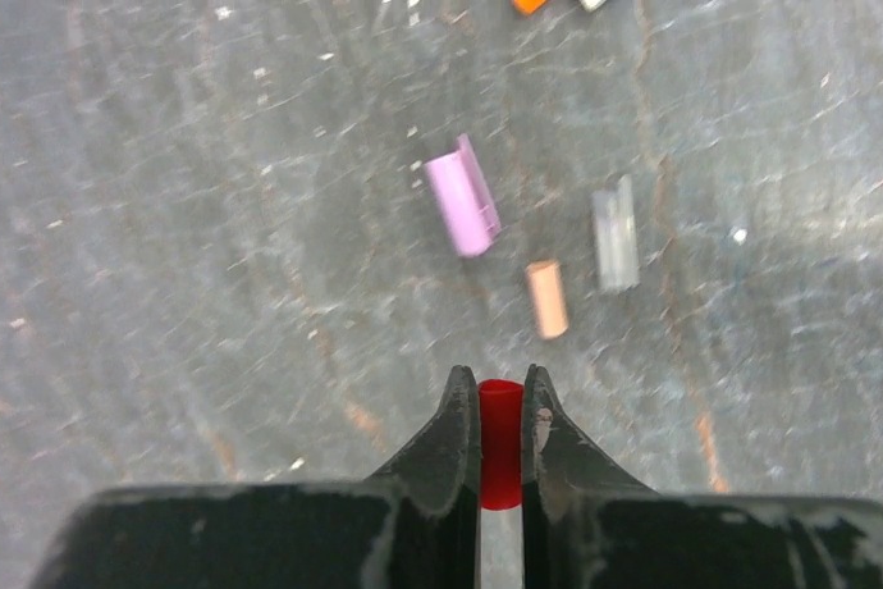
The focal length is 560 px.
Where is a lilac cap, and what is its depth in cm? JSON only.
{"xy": [457, 179], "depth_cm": 20.8}
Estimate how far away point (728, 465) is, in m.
0.247
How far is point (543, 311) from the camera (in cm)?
23.2
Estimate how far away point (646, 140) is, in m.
0.206
